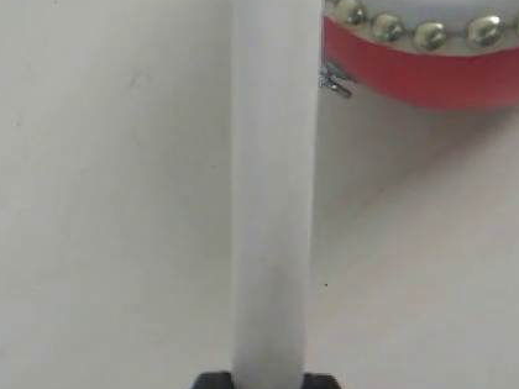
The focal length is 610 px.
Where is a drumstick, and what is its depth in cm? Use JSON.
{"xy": [274, 19], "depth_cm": 8.6}
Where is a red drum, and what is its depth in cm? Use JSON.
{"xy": [450, 48], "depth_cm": 16.0}
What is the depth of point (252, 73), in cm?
8.9
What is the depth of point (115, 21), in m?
0.304
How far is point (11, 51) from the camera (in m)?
0.327
